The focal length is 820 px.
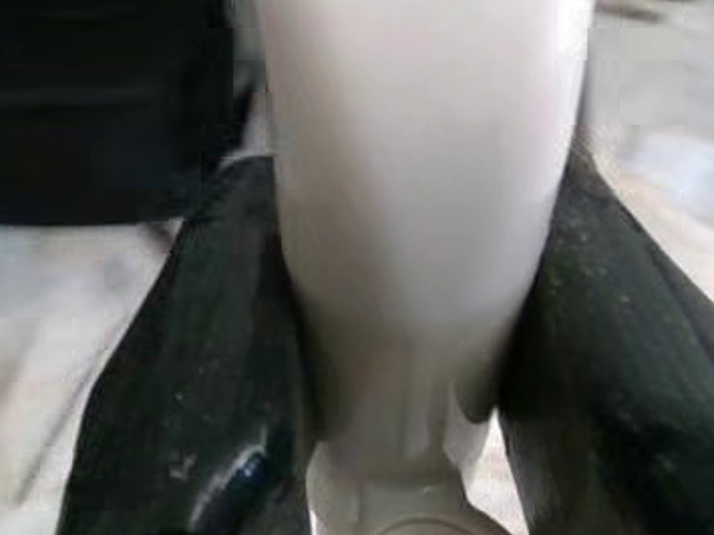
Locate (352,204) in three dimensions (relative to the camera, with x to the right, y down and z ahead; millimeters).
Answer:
(0, -5, 58)

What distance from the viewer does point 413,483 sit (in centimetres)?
7.9

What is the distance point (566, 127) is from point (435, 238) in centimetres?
1.2

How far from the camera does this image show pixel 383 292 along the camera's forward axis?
0.062 m

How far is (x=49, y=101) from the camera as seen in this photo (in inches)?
39.25

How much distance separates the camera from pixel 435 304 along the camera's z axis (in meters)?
0.063

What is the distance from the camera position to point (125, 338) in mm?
63

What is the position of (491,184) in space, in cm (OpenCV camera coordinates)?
(0.9, -0.6, 5.8)

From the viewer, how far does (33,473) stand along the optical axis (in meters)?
0.902

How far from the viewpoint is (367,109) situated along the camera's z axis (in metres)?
0.055

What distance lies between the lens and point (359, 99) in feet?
0.182

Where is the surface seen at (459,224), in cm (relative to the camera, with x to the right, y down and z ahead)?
(0.7, -0.3, 5.9)

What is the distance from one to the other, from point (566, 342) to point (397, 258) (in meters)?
0.014

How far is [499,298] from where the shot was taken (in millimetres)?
65

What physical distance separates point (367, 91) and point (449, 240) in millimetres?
12
